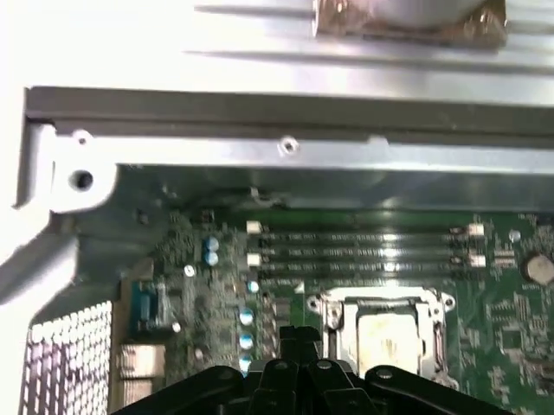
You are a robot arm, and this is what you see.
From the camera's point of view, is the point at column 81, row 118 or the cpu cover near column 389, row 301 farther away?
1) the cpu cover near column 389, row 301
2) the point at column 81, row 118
1

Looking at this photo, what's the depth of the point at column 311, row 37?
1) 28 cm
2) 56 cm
1

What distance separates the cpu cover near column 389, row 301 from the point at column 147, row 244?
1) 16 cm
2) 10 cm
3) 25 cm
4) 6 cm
1

